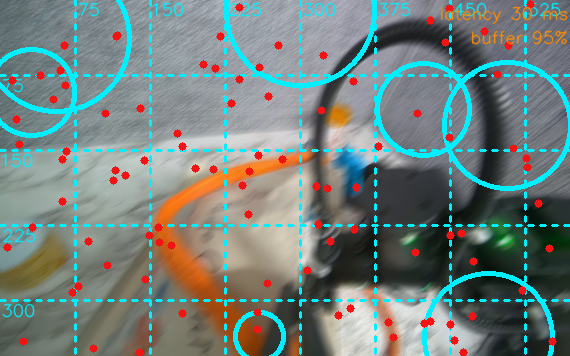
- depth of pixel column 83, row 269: 30.9 centimeters.
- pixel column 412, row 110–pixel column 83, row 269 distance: 100.6 centimeters.
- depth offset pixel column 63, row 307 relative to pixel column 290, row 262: 17.1 centimeters.
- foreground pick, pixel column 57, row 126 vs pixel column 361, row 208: Pixel column 361, row 208.
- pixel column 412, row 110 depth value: 78.0 centimeters.
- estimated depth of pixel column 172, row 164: 47.7 centimeters.
